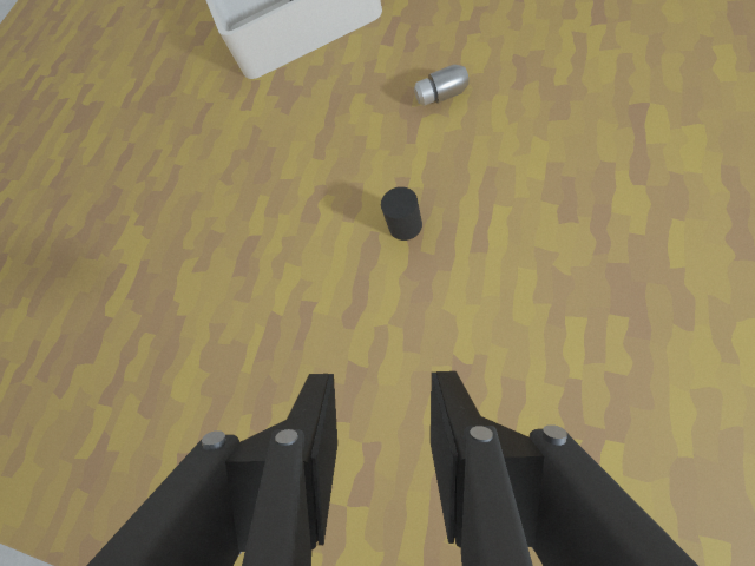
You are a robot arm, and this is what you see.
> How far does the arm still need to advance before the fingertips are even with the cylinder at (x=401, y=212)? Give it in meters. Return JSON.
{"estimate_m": 0.170}
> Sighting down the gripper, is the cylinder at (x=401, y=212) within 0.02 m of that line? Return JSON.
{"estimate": false}
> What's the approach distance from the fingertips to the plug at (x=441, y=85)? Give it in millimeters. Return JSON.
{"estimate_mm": 250}
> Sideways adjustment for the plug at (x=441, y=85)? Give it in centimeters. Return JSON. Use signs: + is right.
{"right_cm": 4.8}
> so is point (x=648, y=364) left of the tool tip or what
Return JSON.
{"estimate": false}
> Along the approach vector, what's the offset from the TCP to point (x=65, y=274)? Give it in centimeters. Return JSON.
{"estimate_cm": 23.4}
